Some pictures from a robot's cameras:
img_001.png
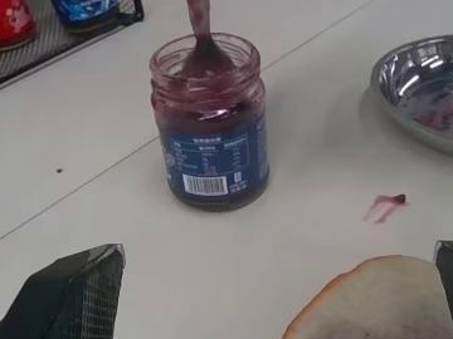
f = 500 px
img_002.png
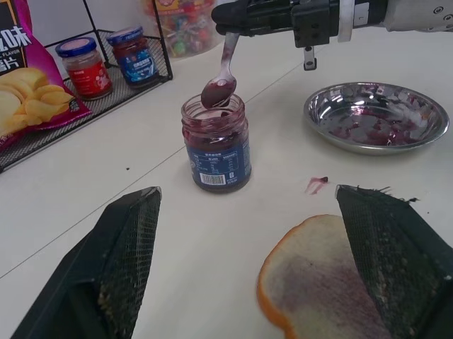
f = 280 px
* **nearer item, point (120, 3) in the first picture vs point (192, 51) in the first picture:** Point (192, 51) in the first picture
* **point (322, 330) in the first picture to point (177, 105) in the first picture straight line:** 0.12 meters
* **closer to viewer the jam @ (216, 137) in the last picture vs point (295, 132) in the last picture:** The jam @ (216, 137) in the last picture
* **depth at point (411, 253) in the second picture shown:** 0.06 meters
